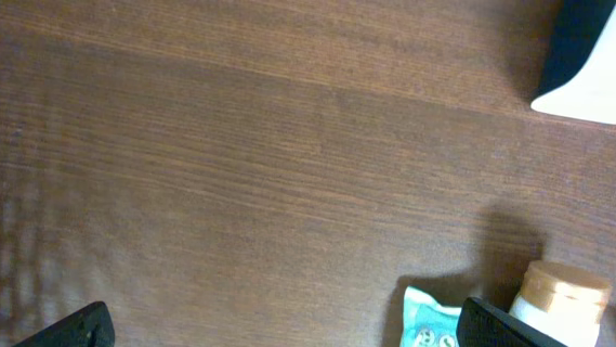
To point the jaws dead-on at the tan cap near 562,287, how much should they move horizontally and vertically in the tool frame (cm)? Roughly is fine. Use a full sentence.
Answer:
Move the gripper 19 cm to the right and 9 cm down.
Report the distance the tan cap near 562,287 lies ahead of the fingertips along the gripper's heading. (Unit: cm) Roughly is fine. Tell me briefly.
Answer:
That'd be 12 cm.
